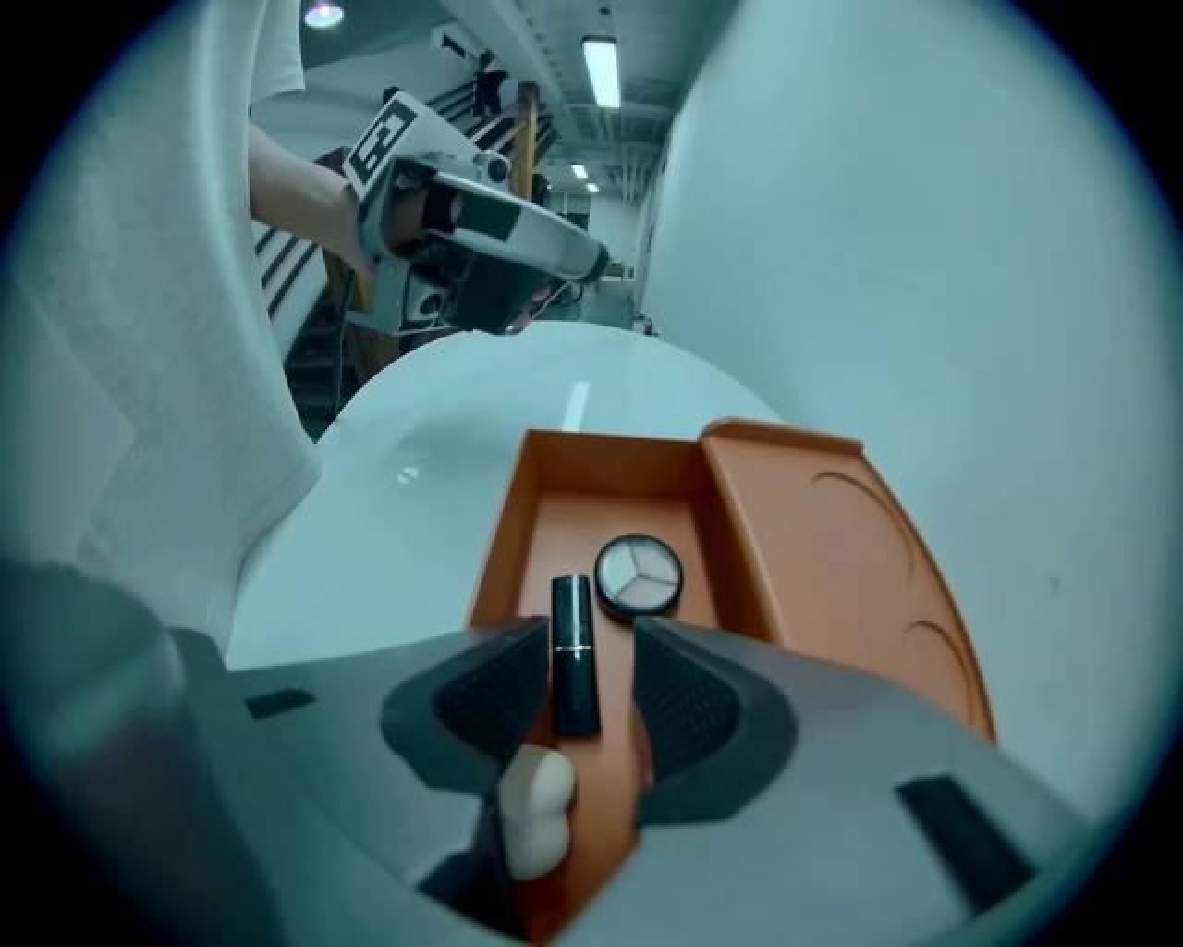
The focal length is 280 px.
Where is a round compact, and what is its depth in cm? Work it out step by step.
Position in the image: (640, 576)
Endpoints: (596, 578), (681, 578)
Size in pixels = 681 − 596 = 85 px
Actual size ≈ 4.7 cm
Depth = focal length × actual size ÷ size in pixels = 280 × 4.7 ÷ 85 = 15.5 cm
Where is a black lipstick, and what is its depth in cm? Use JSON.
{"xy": [573, 670], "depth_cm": 10.7}
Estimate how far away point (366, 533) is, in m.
0.17
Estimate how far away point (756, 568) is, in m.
0.10
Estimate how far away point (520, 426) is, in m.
0.27
